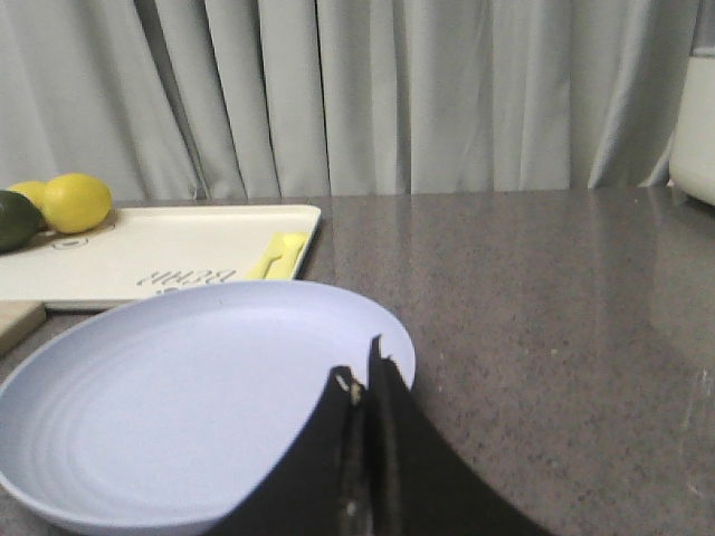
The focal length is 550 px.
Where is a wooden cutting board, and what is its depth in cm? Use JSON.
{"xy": [20, 317], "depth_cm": 41.3}
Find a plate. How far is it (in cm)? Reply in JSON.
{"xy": [148, 418], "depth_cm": 31.4}
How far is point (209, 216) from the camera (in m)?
0.68
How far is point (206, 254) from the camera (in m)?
0.56
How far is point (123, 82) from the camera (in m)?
0.74
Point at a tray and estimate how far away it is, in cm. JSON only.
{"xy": [158, 250], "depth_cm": 58.2}
